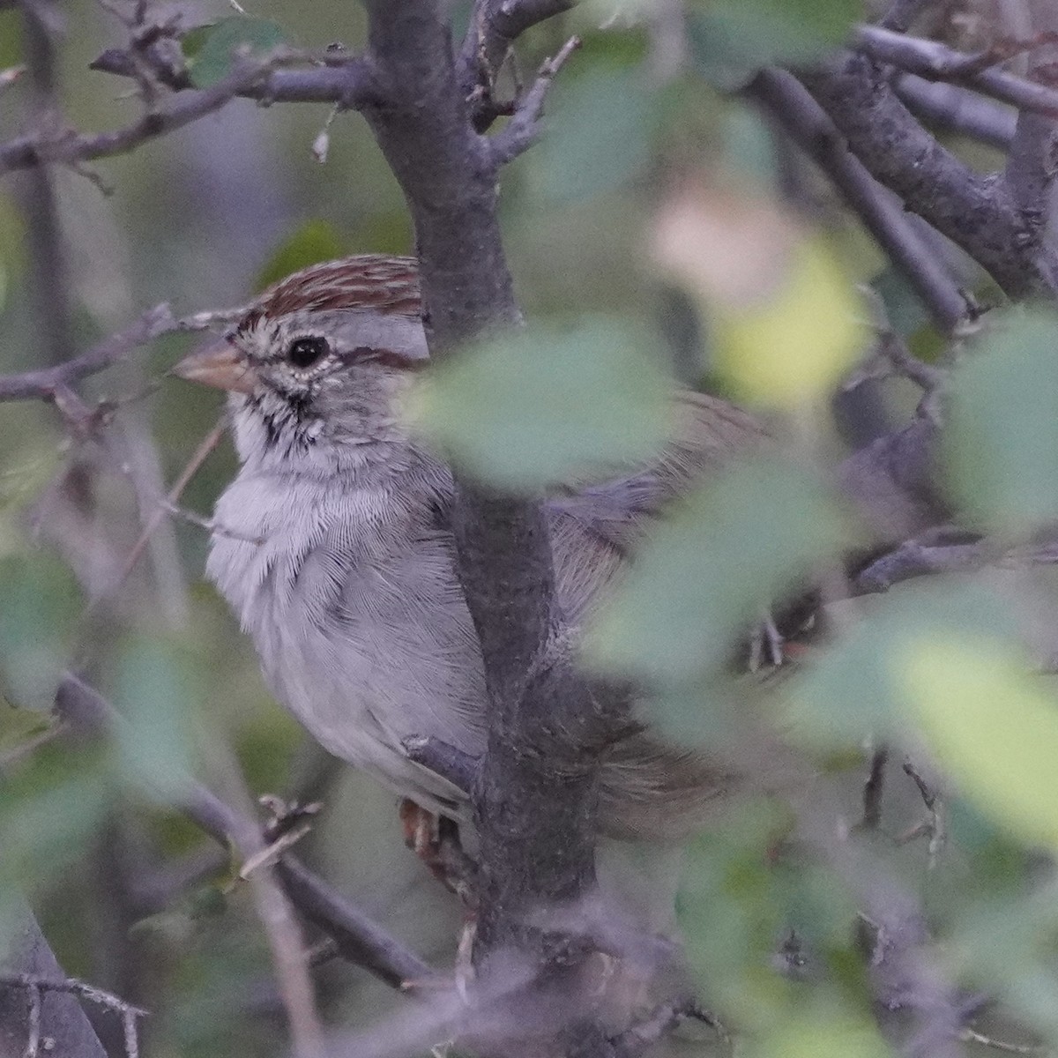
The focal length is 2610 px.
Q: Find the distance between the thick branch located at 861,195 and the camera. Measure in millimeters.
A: 438 mm
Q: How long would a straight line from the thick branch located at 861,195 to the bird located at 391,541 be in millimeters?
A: 102 mm
